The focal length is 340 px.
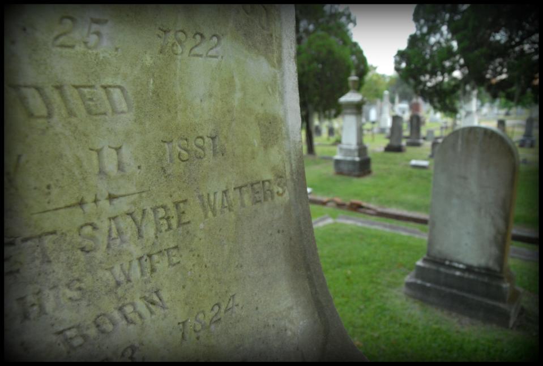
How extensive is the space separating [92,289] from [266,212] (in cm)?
76

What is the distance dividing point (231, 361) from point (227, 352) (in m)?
0.05

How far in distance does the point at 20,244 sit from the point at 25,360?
1.22 ft

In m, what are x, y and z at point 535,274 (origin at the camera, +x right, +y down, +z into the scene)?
(3.37, 1.17, 4.34)

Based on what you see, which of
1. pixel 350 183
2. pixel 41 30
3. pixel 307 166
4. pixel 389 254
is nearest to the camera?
pixel 41 30

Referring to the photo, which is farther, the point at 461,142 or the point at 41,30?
the point at 461,142

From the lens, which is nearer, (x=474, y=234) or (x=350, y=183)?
(x=474, y=234)

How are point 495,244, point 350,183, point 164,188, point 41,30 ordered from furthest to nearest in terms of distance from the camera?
point 350,183 → point 495,244 → point 164,188 → point 41,30

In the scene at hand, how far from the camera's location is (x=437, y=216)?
3871mm

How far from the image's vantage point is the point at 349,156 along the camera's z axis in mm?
10844

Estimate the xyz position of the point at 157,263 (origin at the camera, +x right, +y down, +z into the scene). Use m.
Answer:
(-0.42, 0.30, 1.26)

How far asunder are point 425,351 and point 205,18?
3.25m

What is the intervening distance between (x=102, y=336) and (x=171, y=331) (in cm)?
26

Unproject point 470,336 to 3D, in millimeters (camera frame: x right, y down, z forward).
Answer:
(1924, 1481, 3273)

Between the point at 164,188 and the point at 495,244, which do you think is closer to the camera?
the point at 164,188

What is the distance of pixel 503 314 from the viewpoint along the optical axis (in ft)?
11.2

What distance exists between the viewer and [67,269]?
3.45 ft

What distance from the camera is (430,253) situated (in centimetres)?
393

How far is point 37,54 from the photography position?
2.97 feet

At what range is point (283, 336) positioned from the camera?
1.70 metres

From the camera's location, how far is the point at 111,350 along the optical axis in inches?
47.3

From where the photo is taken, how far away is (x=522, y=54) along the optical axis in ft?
33.8

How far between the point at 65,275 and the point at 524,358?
3.65 meters
